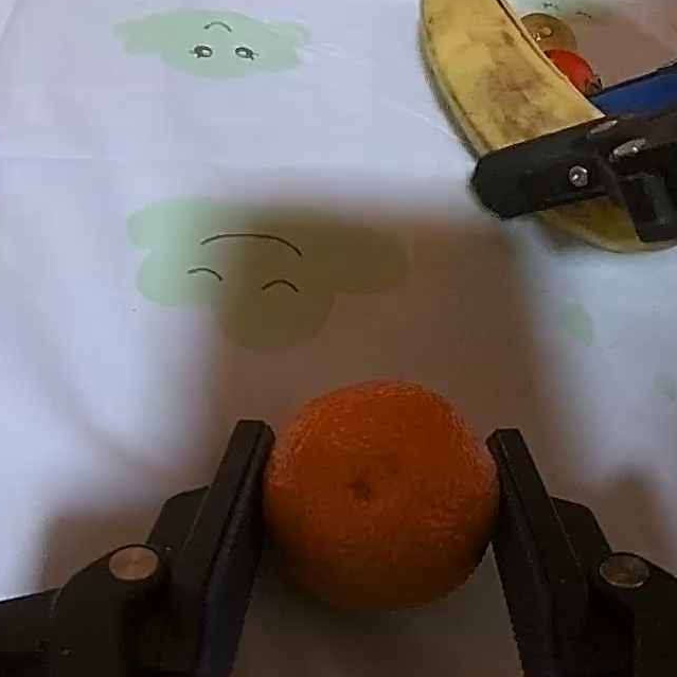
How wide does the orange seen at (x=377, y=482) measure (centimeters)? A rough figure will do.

4 centimeters

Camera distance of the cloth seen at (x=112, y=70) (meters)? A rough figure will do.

0.19 meters

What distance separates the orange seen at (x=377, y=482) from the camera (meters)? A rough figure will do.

0.09 meters

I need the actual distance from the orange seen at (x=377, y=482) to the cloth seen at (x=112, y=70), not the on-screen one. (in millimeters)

158 millimeters

